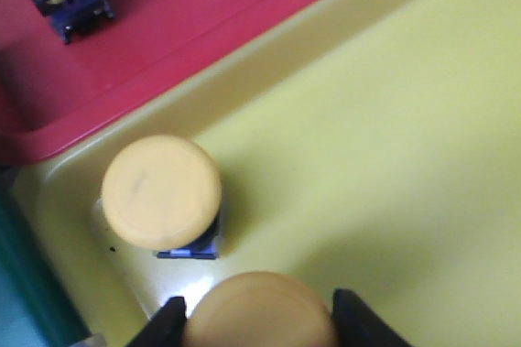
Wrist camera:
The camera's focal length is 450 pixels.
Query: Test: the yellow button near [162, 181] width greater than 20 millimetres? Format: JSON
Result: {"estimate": true}
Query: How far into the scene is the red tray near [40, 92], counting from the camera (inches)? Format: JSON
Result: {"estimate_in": 9.1}
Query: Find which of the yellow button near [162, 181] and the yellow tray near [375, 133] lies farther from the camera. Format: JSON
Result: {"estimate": "yellow tray"}
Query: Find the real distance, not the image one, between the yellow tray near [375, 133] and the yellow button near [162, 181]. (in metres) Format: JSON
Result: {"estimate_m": 0.127}
